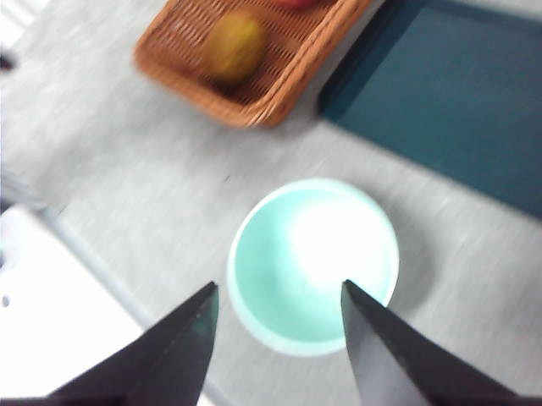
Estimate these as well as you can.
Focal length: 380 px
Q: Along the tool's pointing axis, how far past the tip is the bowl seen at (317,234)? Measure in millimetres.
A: It's 190 millimetres.
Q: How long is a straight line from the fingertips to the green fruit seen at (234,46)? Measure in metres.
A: About 0.299 metres.
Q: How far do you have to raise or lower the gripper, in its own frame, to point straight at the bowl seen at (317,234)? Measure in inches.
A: For the arm to point straight at the bowl seen at (317,234), its up/down shift in the end effector's frame is 2.9 inches down.
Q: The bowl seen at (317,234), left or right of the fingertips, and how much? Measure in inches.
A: Best guess: 1.3 inches to the right.
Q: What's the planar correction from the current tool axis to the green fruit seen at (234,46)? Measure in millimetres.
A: Aligning the claw with the green fruit seen at (234,46) in the gripper's own frame takes 41 millimetres to the left and 78 millimetres up.
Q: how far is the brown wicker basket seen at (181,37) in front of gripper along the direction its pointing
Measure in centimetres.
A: 35.4 centimetres or so.
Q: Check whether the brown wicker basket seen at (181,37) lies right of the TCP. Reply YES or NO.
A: NO.
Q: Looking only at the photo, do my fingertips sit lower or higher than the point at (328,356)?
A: In the photo, the fingertips appear higher than the point at (328,356).
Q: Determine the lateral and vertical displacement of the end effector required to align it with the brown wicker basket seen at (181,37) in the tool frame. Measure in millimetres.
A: You'd move 106 millimetres to the left and 88 millimetres up.
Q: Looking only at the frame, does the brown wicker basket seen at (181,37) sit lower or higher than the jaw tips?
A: In the frame, the brown wicker basket seen at (181,37) appears higher than the jaw tips.
